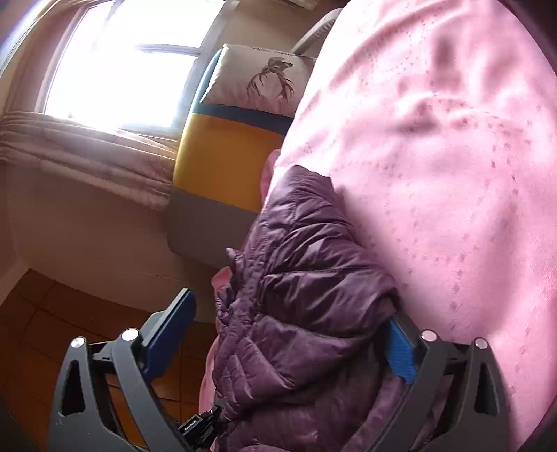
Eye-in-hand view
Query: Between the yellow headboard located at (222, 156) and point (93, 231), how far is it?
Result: It comes to 1.158 meters.
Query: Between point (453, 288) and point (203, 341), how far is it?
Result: It comes to 1.839 meters.
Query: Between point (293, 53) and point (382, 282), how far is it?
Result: It comes to 0.980 meters.
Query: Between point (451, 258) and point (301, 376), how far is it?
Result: It comes to 0.096 meters.
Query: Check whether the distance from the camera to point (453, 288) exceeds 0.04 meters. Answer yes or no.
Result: yes
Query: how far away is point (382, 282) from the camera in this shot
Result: Roughly 0.092 meters.
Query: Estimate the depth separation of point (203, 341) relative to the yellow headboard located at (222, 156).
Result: Around 0.605 meters, I think.
